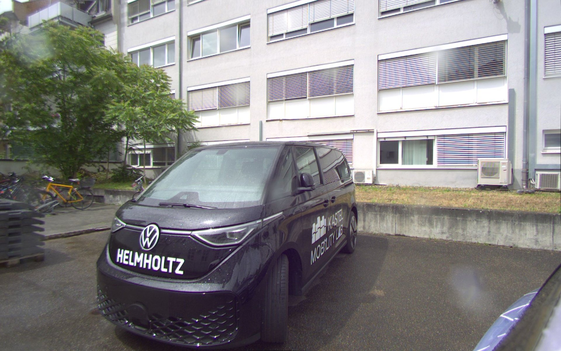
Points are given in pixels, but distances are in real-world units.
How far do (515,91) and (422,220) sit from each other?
709 cm

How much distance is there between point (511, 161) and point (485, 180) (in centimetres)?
96

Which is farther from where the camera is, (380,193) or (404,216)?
(380,193)

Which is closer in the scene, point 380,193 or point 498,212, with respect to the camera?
point 498,212

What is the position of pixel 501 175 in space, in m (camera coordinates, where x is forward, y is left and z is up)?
(9.73, -7.53, -0.10)

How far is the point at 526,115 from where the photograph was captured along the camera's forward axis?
31.9 feet

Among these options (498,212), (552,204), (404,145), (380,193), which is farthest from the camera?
(404,145)

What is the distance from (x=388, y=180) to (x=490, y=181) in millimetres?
3333

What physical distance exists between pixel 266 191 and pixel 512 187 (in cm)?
1028

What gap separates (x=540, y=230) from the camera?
5.41 metres

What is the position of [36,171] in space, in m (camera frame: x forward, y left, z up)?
(15.08, 12.49, 0.02)

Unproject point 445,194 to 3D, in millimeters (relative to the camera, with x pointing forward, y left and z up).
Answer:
(8116, -4712, -607)

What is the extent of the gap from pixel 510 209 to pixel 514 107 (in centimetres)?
608

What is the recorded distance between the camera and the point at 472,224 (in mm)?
5882

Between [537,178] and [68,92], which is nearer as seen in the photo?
[537,178]

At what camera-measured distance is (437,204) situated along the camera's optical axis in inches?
253

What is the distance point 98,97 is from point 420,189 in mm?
13596

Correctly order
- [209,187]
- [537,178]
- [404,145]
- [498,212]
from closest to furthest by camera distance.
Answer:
[209,187] → [498,212] → [537,178] → [404,145]

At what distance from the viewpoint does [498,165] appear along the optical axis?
976 centimetres

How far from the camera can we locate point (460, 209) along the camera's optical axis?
5999 mm

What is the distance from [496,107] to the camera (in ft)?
33.1

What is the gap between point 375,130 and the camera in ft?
39.1

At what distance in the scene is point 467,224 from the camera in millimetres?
5910
